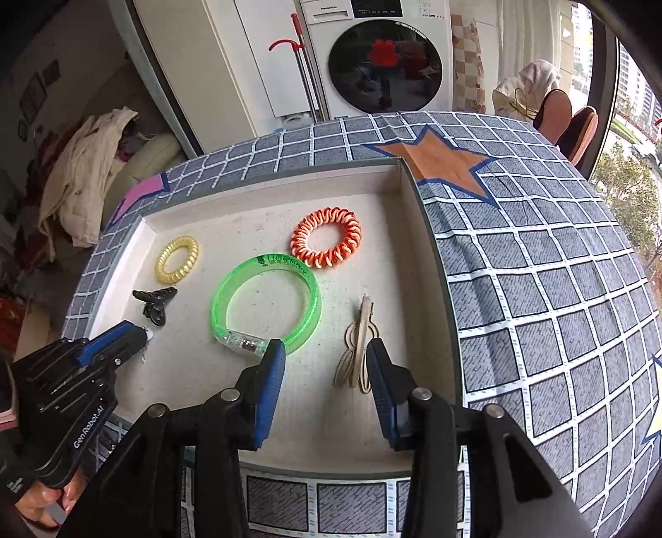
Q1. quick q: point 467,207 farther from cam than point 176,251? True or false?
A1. False

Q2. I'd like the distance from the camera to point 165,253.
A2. 8.7 inches

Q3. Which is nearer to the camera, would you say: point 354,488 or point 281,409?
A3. Point 354,488

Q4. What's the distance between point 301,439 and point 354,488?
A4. 1.7 inches

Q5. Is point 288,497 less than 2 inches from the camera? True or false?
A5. False

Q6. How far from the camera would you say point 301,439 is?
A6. 4.8 inches

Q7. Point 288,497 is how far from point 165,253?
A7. 9.3 inches

